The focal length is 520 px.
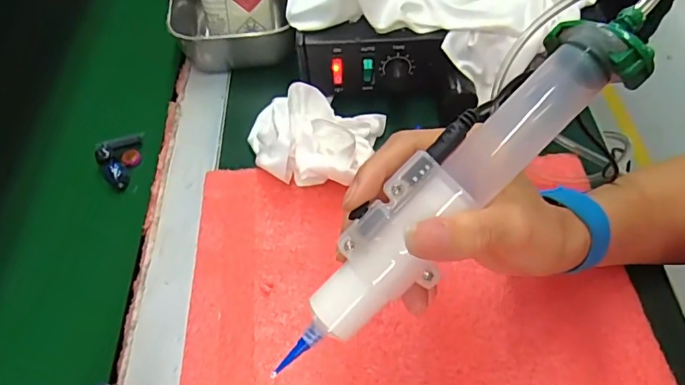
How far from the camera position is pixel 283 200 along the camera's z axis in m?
0.356

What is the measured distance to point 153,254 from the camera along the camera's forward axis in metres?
0.347

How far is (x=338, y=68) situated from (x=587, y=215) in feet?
0.694

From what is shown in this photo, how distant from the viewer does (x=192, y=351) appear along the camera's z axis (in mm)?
295

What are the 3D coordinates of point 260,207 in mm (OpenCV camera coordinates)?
(-55, 10, 352)

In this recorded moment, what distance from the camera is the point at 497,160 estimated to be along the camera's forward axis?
8.50 inches

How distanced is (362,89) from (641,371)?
0.885 ft

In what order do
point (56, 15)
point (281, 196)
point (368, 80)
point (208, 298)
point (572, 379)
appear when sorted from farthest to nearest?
1. point (56, 15)
2. point (368, 80)
3. point (281, 196)
4. point (208, 298)
5. point (572, 379)

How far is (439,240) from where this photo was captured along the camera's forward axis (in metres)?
0.195

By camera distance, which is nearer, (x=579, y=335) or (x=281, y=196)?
(x=579, y=335)

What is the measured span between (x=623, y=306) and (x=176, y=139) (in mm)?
330

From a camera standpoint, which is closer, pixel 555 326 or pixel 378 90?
pixel 555 326

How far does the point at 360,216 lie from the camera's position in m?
0.217

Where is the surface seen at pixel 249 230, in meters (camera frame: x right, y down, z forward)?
(-0.060, 0.025, 0.342)

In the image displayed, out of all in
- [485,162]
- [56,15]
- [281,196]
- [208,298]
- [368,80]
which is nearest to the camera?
[485,162]

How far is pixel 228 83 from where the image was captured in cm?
44.0

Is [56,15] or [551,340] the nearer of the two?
[551,340]

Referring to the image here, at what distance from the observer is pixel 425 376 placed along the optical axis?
284 mm

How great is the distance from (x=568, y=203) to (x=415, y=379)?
0.126 metres

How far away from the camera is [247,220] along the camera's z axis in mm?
346

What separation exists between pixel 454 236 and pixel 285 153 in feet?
0.549

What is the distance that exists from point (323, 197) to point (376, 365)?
0.397ft

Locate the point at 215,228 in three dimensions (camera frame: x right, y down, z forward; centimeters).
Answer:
(-8.2, 2.3, 34.3)
